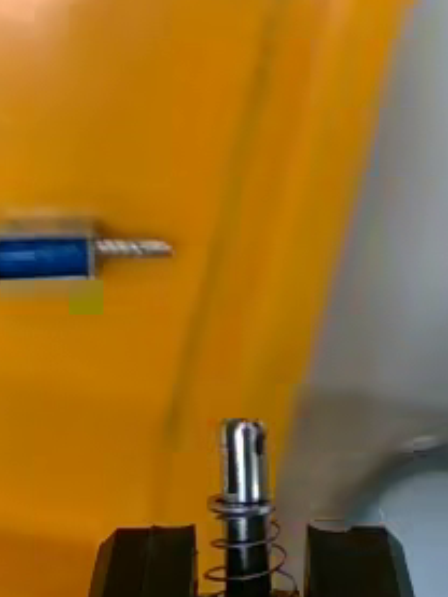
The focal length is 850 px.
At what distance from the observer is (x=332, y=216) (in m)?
0.193

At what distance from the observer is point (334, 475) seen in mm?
293

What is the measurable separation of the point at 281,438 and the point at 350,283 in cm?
7.5

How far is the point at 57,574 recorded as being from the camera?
0.934ft

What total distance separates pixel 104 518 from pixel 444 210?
149 millimetres

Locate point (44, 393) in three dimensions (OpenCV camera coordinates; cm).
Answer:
(-5.6, 2.9, 27.8)

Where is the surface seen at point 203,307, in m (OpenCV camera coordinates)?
(-0.006, 0.002, 0.269)

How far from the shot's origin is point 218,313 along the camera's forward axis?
24.9 cm

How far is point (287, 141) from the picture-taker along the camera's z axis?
19.8 centimetres

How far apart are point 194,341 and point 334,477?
6.8 centimetres

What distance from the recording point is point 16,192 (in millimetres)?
255

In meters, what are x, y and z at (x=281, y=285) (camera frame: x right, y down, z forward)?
(0.013, -0.003, 0.198)

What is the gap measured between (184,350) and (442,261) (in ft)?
0.285

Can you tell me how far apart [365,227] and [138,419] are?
9.5 cm

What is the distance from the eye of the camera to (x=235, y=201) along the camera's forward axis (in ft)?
0.838

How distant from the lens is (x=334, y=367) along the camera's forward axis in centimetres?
28.0

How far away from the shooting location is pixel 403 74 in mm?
249
